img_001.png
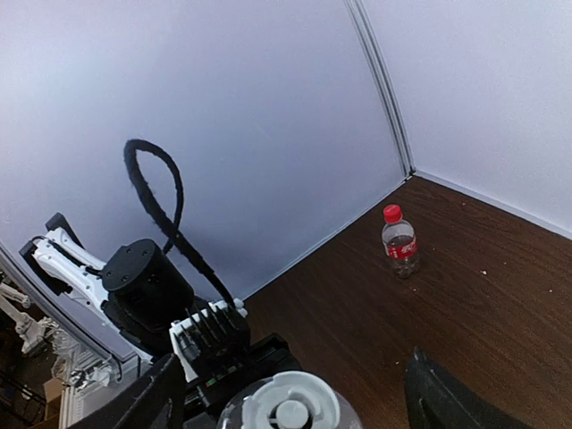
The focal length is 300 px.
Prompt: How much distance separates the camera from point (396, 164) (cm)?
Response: 86.3 centimetres

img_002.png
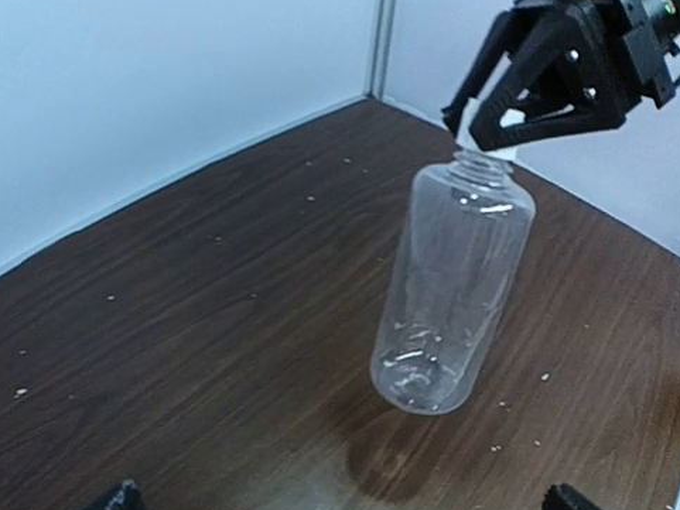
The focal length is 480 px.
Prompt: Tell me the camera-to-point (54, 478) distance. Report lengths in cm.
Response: 31.1 centimetres

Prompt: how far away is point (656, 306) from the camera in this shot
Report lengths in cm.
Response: 51.5 centimetres

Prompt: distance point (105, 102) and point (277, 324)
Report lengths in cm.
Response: 34.0 centimetres

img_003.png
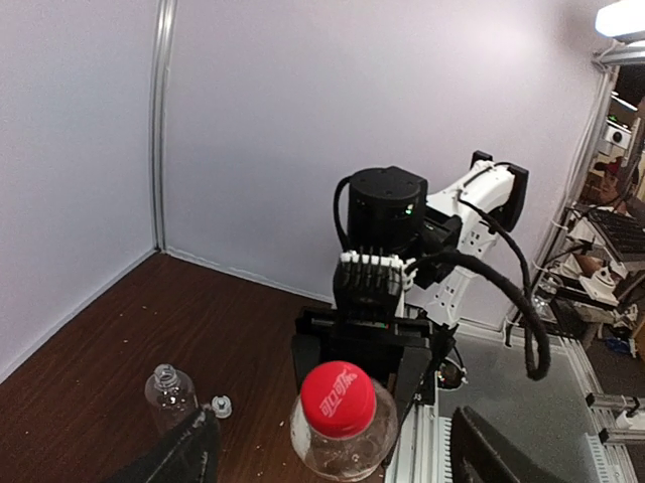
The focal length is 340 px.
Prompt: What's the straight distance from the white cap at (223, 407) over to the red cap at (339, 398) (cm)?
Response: 46.3 centimetres

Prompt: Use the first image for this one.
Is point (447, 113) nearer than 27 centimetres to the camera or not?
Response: Nope

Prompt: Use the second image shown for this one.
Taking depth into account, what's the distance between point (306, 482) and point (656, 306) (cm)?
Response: 47.9 centimetres

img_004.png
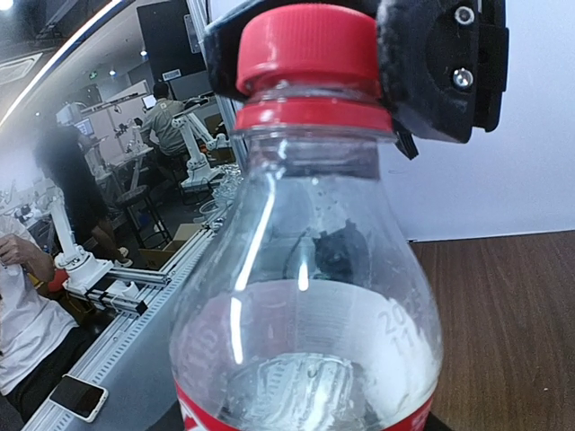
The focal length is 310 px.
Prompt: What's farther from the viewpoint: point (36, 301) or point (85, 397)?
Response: Point (36, 301)

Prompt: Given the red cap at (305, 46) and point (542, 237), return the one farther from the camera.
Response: Point (542, 237)

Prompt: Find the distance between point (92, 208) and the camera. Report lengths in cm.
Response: 238.8 centimetres

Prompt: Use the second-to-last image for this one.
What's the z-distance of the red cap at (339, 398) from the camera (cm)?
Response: 12.0 centimetres

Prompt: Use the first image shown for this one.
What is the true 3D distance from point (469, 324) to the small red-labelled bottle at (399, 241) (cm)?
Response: 19.5 centimetres

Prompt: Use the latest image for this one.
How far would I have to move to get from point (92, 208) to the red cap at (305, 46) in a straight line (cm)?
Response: 296.8 centimetres

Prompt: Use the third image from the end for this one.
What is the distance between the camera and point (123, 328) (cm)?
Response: 43.3 centimetres

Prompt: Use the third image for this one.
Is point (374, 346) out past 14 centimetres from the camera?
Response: Yep

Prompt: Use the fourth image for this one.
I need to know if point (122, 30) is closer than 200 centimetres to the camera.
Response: Nope

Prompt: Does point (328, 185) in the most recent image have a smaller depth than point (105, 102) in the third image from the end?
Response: Yep

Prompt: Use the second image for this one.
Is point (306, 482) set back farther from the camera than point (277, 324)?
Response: Nope

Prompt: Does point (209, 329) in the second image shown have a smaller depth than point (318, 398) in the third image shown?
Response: Nope

